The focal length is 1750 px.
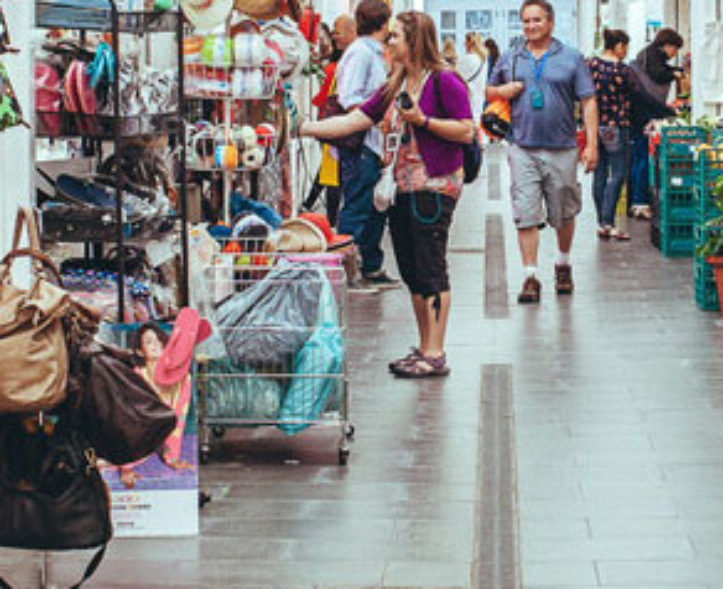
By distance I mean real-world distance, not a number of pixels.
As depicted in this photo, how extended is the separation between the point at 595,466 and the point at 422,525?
0.90 m

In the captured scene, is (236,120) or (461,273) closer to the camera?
(236,120)

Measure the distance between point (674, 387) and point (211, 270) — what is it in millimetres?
2107

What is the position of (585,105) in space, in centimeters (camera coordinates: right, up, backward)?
(126, 106, -974)

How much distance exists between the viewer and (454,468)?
584 cm

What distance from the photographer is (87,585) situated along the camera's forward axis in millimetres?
4638

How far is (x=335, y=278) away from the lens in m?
5.94

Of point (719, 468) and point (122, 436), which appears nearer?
point (122, 436)

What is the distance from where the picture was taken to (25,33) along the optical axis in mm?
5500

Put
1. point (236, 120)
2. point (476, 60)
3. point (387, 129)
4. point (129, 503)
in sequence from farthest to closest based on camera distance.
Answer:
point (476, 60) > point (236, 120) > point (387, 129) > point (129, 503)

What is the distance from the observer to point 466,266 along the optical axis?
38.1 feet

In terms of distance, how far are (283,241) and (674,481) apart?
168 cm

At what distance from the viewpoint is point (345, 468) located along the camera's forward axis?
19.2 ft

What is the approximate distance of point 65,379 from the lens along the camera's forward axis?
3.80m

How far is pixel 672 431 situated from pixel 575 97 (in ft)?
11.6

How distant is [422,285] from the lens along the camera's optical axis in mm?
7155

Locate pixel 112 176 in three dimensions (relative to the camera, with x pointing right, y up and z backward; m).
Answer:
(-0.81, 0.39, -5.79)

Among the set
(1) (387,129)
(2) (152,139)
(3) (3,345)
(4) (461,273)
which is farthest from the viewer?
(4) (461,273)

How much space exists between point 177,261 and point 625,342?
2757mm

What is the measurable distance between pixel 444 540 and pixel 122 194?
1456 millimetres

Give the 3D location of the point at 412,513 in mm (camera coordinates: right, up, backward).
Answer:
(154, -655, -5288)

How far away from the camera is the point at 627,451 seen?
601 centimetres

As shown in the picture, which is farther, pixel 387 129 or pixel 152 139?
pixel 387 129
